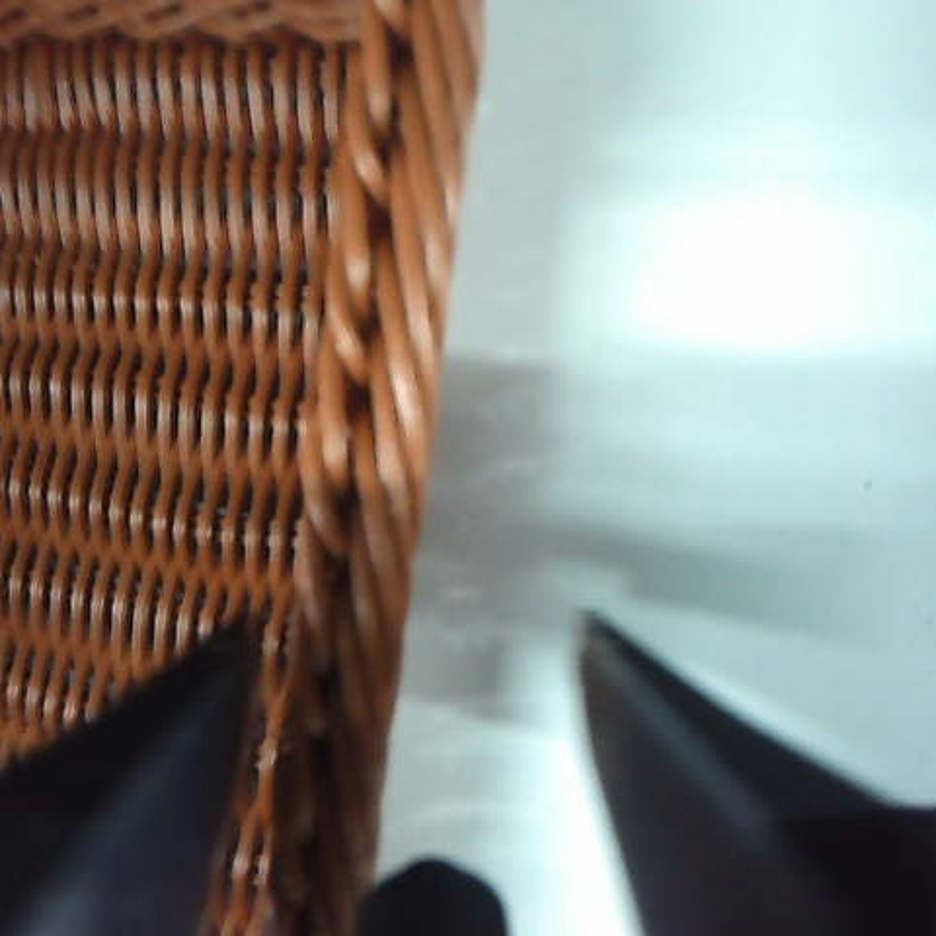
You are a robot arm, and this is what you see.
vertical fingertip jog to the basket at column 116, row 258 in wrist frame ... Up by 4.6cm.
